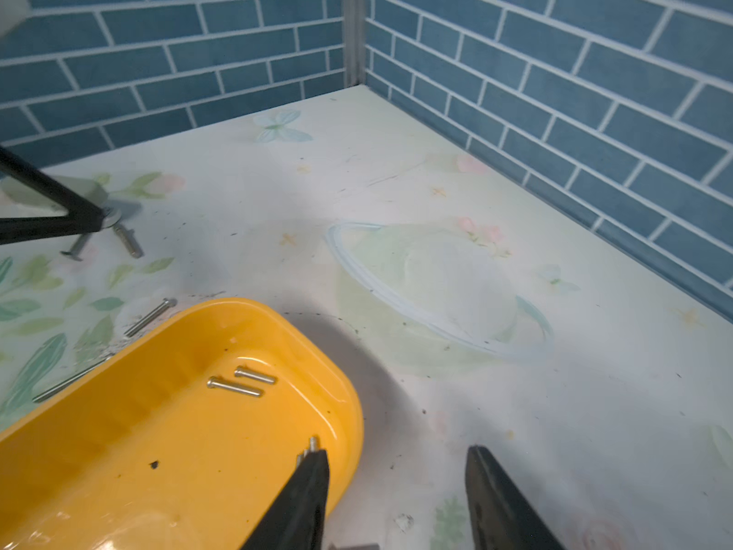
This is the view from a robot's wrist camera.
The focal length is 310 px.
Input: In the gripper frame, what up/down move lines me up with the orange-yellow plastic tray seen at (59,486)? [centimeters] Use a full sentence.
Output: The TCP, moving up or down in the gripper's frame to center on the orange-yellow plastic tray seen at (59,486), needs to go 11.1 cm down.
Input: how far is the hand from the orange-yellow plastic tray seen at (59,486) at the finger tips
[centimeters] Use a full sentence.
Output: From the fingertips, the distance to the orange-yellow plastic tray seen at (59,486) comes to 25.1 cm.
